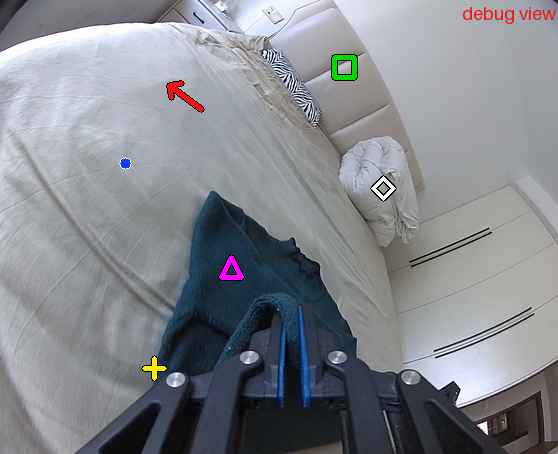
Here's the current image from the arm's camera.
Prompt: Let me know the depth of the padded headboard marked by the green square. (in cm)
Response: 142.3 cm

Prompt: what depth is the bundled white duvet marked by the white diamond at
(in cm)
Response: 134.5 cm

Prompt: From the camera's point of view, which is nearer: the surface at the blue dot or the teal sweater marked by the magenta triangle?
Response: the surface at the blue dot

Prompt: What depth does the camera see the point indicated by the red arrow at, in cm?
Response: 32.6 cm

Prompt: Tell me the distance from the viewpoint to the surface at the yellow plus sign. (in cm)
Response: 15.5 cm

